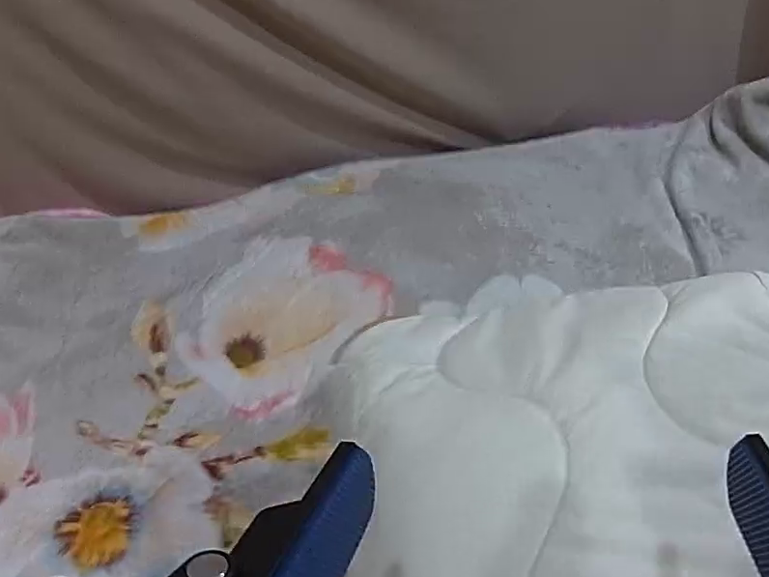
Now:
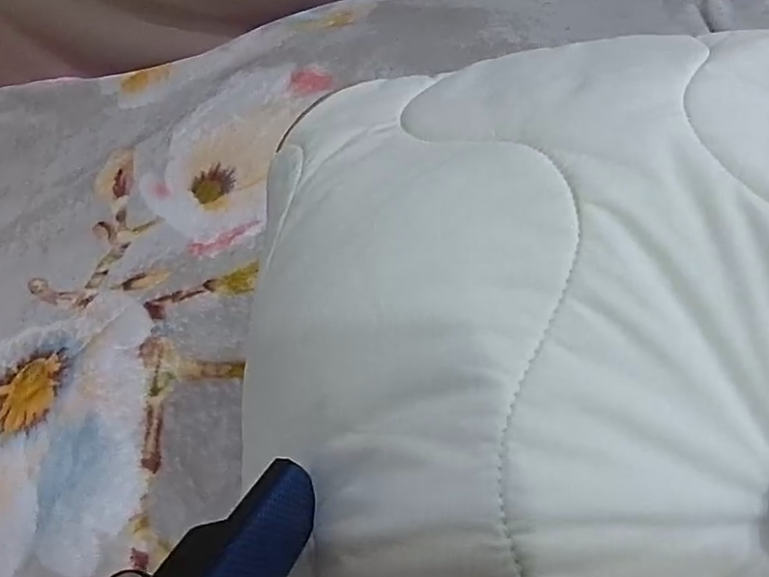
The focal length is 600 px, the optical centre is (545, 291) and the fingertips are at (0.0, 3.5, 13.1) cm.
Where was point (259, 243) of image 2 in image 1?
[300, 417]
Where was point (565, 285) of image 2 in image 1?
[559, 504]
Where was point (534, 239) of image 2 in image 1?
[538, 474]
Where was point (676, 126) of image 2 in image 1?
[638, 387]
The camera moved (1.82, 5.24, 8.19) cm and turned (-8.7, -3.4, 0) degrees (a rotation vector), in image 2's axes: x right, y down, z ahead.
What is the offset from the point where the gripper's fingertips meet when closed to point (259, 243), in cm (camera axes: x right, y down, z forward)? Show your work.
Match in image 1: (300, 417)
Lens distortion: large, but it mostly cancels out here
Without the rotation = (300, 417) rotated by (8.7, 3.4, 0) degrees = (345, 322)
Parallax in x = 345 - 259 = 86 px
Pixels from centre = 345 - 545 = -200 px
Depth = (focal length · move right - pixels from centre · move ahead) / parallax = (600 · 1.82 - (-200) · 8.19) / 86 = (1092 - (-1638)) / 86 = 2730 / 86 = 31.7 cm
Right of the camera ≈ -16.5 cm
Down from the camera ≈ -2.8 cm
From the fingertips = (right, down, depth) - fingertips = (-16.5, -2.8, 31.7) - (0.0, 3.5, 13.1) = (-16.5, -6.3, 18.6) cm
Between the fingers? no
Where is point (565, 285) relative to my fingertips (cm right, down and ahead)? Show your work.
Match in image 1: (559, 504)
Lens distortion: too large to triangulate
Depth ≈ 12.6 cm
Right of the camera = (x - centre x) · depth / focal length = (565 - 545) · 12.6 / 600 = 0.4 cm
Down from the camera = (y - centre y) · depth / focal length = (285 - 291) · 12.6 / 600 = -0.1 cm
From the fingertips = (right, down, depth) - fingertips = (0.4, -0.1, 12.6) - (0.0, 3.5, 13.1) = (0.4, -3.6, -0.5) cm
Between the fingers? no
